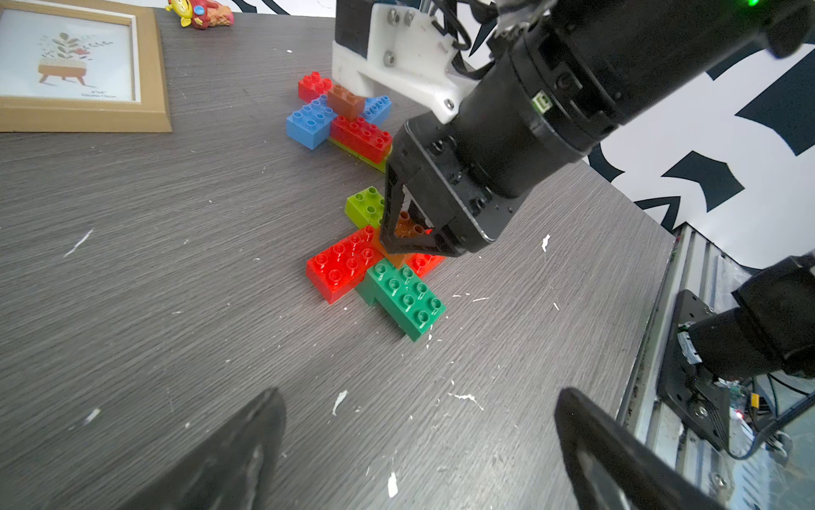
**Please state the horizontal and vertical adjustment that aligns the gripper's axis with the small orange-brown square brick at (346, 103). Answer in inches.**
3.0 in to the left and 3.0 in up

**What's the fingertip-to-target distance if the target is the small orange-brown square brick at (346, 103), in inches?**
About 12.0 in

